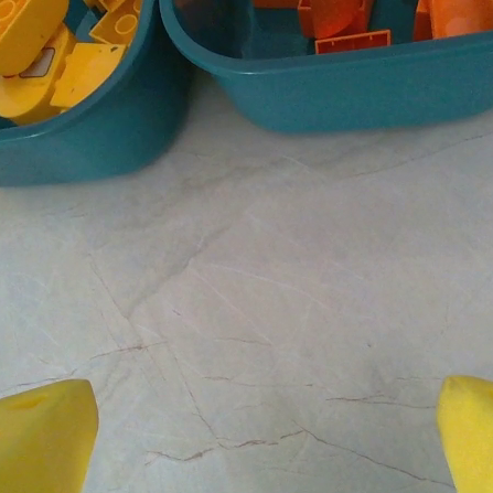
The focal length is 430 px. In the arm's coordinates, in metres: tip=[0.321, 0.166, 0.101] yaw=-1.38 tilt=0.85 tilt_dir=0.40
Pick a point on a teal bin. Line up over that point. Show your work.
Teal bin: pixel (291, 89)
Going straight down, the gripper lands at: (317, 402)
Offset right in the image ~ 0.004 m
Offset up in the image ~ 0.110 m
Image right, in the arm's axes = (cos(yaw), sin(yaw)) = (cos(-1.38), sin(-1.38)) = (0.190, -0.982)
Image up, in the arm's axes = (-sin(yaw), cos(yaw)) = (0.982, 0.190)
Move = offset right * image right + offset up * image up = 0.004 * (0.190, -0.982) + 0.110 * (0.982, 0.190) = (0.109, 0.017) m
Goal = tip + move = (0.321, 0.166) + (0.109, 0.017) = (0.430, 0.183) m
Length of the move = sqrt(0.109**2 + 0.017**2) = 0.110 m
Lined up already (within 0.02 m)? 0.110 >= 0.02, so no
